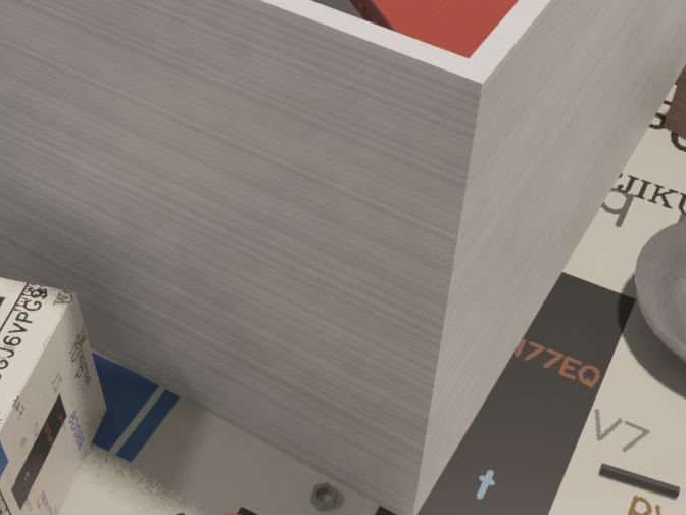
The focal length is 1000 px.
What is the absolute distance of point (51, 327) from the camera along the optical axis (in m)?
0.361

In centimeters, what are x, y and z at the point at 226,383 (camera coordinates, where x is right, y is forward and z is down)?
(-4.7, 40.6, 5.1)

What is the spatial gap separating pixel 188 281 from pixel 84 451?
9.7 centimetres

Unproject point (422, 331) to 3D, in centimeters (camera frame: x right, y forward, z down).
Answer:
(2.5, 31.3, 2.3)

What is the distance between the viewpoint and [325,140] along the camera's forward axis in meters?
0.279

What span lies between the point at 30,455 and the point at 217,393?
0.273 feet

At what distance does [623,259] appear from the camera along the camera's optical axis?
498 mm

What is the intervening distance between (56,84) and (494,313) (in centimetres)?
17.5

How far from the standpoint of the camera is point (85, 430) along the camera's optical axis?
410 millimetres

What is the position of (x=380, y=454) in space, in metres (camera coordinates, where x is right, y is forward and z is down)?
(0.014, 0.377, 0.074)

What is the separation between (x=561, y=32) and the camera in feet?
0.939

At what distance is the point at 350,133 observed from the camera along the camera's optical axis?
0.271 meters

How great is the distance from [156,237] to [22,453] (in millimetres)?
89

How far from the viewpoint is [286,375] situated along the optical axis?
37.6cm

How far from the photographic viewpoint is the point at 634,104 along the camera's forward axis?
47.9cm

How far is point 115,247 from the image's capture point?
0.381 meters
